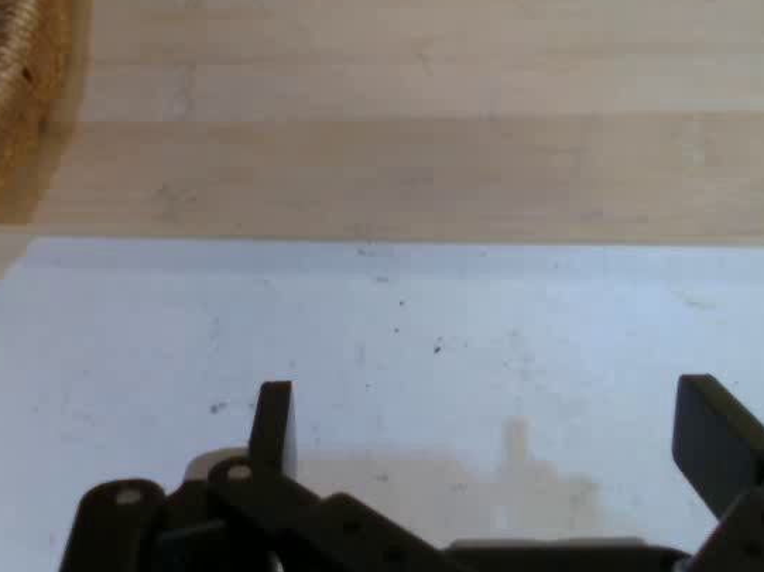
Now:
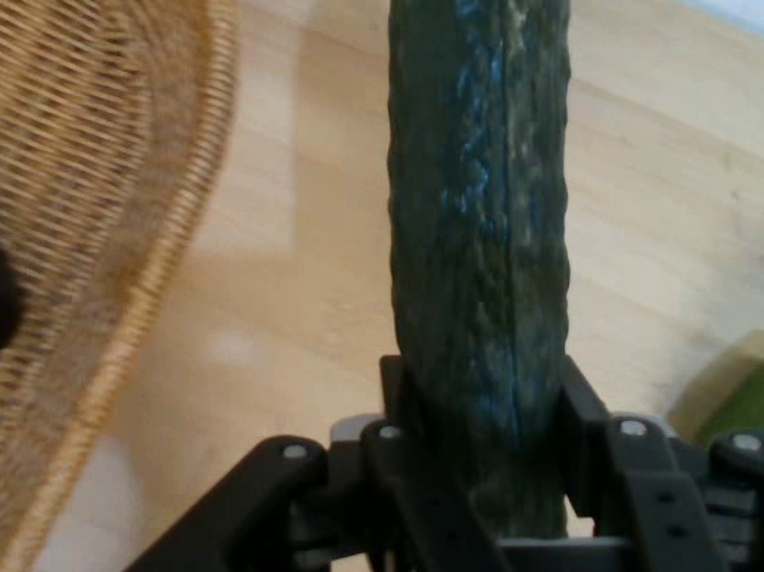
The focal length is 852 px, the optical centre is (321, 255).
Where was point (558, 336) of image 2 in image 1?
out of view
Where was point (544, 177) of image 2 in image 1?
out of view
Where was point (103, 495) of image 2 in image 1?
[129, 25]
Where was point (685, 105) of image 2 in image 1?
out of view
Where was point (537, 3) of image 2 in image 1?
out of view
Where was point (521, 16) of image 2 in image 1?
out of view
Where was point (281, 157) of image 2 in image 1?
out of view
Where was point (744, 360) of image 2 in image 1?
out of view
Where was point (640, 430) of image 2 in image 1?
out of view
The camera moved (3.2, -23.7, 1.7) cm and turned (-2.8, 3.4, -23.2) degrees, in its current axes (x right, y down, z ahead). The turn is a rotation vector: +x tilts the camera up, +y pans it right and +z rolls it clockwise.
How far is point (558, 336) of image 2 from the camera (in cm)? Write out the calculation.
In image 1: out of view, so can't triangulate
Depth ≈ 15.6 cm
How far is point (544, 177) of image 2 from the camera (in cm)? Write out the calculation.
In image 1: out of view, so can't triangulate
Depth ≈ 14.9 cm
